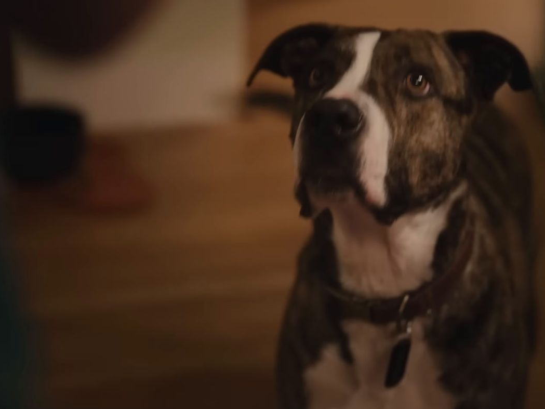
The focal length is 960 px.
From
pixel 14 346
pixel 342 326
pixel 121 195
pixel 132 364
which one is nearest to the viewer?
pixel 14 346

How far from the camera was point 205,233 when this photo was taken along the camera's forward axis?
2.74 meters

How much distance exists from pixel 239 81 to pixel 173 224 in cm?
85

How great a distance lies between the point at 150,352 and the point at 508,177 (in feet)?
2.97

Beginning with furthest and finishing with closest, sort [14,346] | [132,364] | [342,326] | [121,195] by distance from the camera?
[121,195] > [132,364] > [342,326] > [14,346]

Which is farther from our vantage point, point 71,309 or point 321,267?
point 71,309

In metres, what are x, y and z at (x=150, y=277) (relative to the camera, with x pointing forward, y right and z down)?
(2.51, -0.32, 0.19)

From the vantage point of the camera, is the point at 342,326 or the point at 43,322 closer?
the point at 342,326

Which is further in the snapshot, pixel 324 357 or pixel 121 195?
pixel 121 195

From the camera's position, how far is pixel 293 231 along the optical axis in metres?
2.74

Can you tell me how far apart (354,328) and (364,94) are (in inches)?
15.8

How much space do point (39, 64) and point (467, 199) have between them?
2077mm

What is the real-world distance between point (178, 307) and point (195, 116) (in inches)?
47.6

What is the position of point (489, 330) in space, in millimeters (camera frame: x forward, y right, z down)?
(1493, 342, 199)

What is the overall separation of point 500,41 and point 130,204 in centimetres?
165

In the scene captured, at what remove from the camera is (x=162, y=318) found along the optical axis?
2.32 metres

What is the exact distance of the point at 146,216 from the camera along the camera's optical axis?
283 centimetres

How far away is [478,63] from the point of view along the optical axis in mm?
1497

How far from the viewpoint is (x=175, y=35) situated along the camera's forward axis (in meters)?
3.32

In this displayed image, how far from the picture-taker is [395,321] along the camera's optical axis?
58.1 inches

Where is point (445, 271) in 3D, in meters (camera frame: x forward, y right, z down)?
(1.46, 0.27, 0.10)

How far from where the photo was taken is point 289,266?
2.55m

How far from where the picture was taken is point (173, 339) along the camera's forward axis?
7.39 ft
